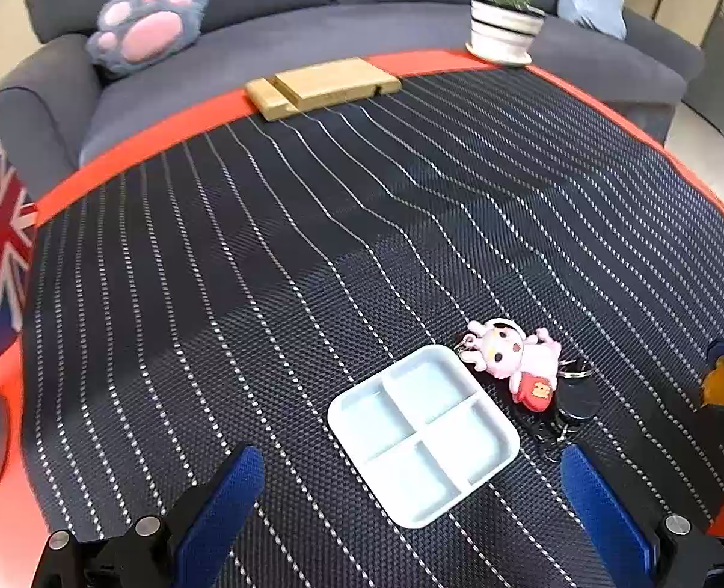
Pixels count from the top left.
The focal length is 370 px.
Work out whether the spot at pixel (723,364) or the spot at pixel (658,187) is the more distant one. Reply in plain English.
The farther one is the spot at pixel (658,187).

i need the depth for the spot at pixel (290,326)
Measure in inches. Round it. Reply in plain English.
Roughly 6 inches from the viewpoint.

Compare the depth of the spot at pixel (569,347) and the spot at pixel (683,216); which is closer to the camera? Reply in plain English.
The spot at pixel (569,347) is nearer.

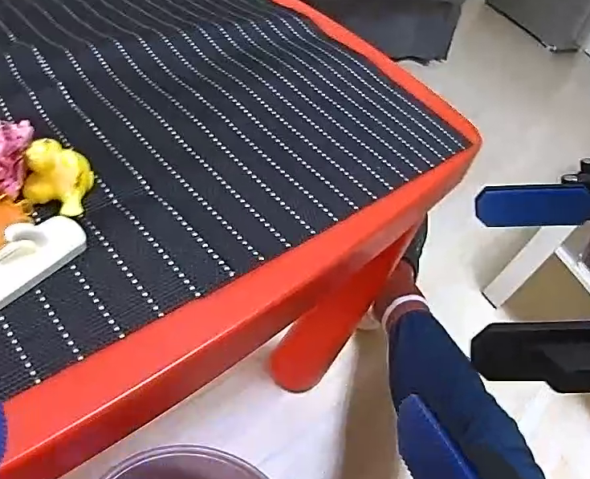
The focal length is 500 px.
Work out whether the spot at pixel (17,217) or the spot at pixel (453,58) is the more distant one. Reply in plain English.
The farther one is the spot at pixel (453,58).

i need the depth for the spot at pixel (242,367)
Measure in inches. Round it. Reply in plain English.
Roughly 29 inches from the viewpoint.

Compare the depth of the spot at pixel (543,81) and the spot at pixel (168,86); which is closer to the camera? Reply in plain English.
The spot at pixel (168,86) is nearer.

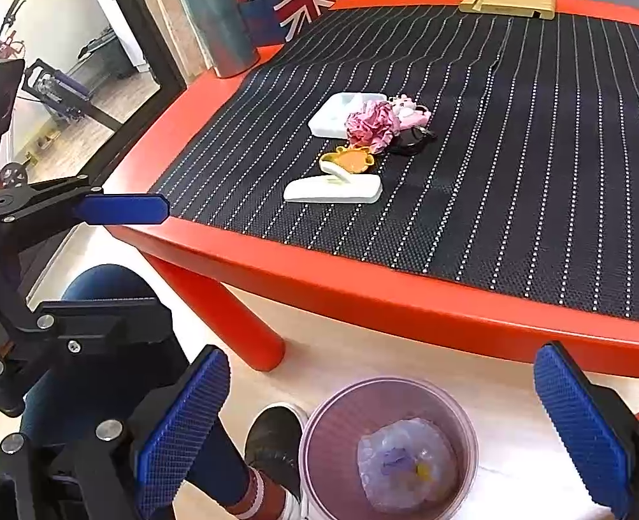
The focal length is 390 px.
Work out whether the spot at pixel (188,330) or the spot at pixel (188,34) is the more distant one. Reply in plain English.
The farther one is the spot at pixel (188,34).

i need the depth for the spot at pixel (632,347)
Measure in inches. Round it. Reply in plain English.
Roughly 6 inches from the viewpoint.

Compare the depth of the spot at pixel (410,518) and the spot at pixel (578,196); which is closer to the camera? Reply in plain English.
The spot at pixel (578,196) is nearer.

